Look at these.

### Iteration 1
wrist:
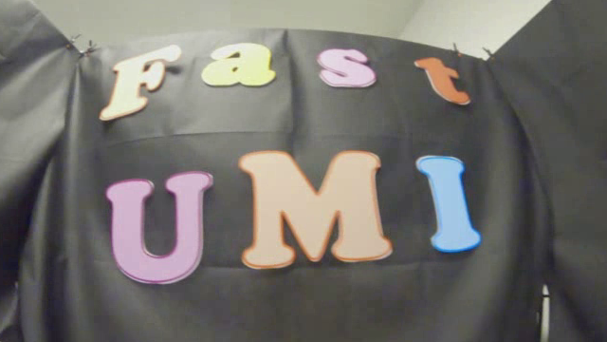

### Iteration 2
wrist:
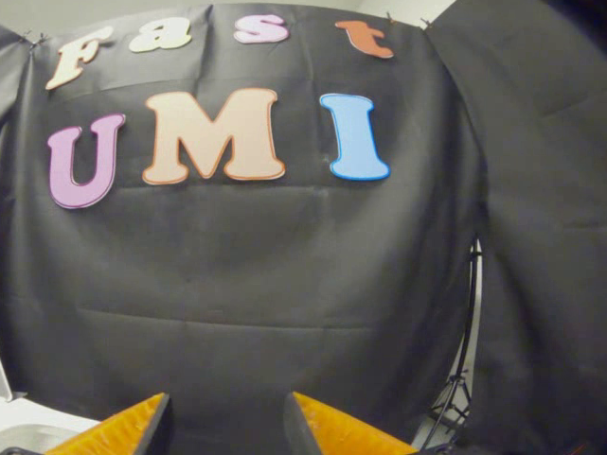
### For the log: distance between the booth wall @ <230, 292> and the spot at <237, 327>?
9.7 centimetres.

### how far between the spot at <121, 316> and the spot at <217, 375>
29.8 centimetres.

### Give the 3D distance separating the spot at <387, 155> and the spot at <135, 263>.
73.2 centimetres.

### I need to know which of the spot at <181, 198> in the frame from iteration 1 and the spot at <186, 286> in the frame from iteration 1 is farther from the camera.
The spot at <181, 198> in the frame from iteration 1.

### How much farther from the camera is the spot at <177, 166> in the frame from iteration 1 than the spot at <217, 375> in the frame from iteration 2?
13.3 centimetres.

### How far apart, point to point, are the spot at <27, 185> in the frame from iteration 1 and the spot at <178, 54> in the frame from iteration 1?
73.6 centimetres.

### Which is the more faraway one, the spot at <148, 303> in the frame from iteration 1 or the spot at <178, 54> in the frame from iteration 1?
The spot at <178, 54> in the frame from iteration 1.

